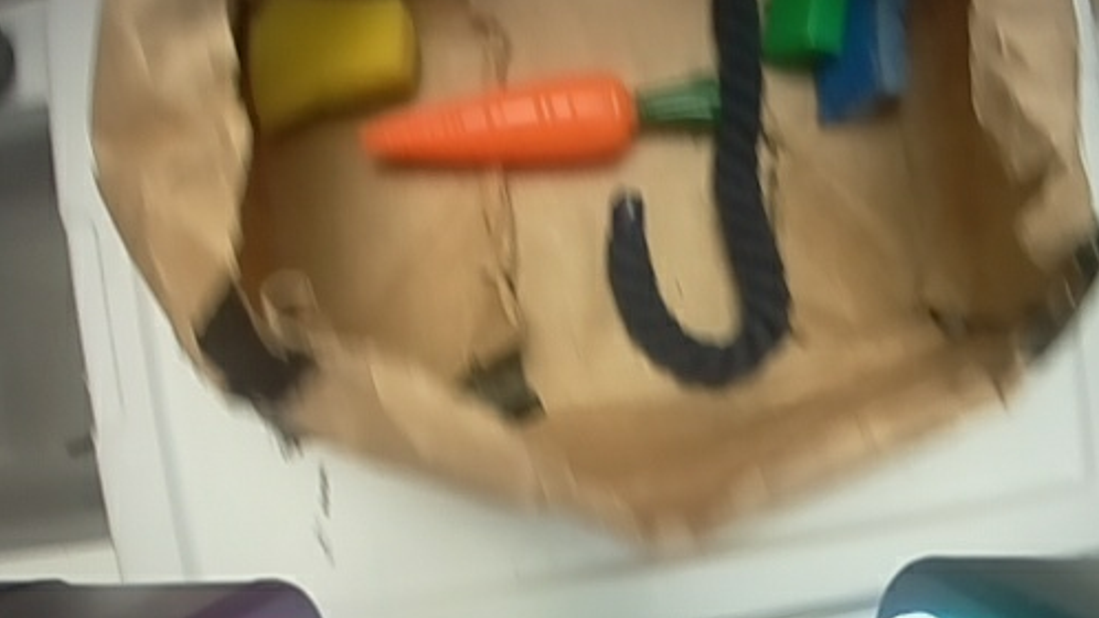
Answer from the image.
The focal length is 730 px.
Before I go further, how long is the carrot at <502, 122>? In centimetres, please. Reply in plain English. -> The true length of the carrot at <502, 122>, not its pixel size, is 9.5 centimetres.
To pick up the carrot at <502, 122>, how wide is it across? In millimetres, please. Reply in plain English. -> For the carrot at <502, 122>, the width is 27 millimetres.
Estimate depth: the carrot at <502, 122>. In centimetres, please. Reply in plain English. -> The range from the camera to the carrot at <502, 122> is 24.8 centimetres.
